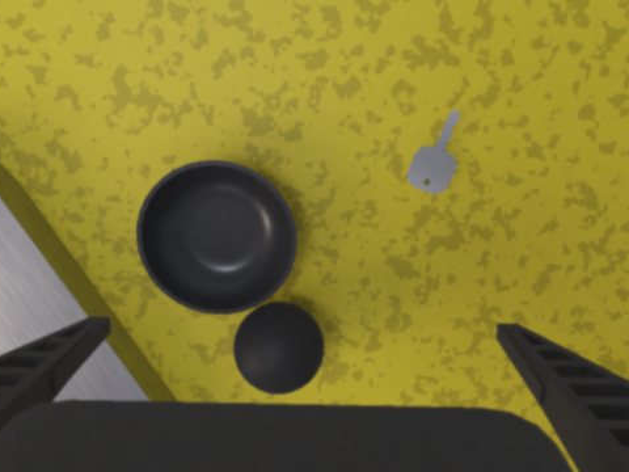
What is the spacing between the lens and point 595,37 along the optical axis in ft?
1.089

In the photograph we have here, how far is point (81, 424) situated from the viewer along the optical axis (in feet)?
0.232

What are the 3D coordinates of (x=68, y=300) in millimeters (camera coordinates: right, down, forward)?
(-145, 38, 352)

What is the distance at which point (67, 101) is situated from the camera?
0.347m

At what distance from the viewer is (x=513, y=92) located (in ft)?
1.119

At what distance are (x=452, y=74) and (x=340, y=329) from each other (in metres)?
0.171

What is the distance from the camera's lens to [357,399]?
1.304ft

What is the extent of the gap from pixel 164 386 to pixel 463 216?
0.223 meters

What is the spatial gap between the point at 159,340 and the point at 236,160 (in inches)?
5.12

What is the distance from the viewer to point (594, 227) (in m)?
0.362

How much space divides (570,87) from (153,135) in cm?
24.3

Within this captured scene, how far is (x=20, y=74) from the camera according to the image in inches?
13.53

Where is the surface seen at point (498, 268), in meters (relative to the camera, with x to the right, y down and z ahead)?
(0.115, 0.020, 0.370)

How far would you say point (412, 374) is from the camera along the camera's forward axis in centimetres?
39.2
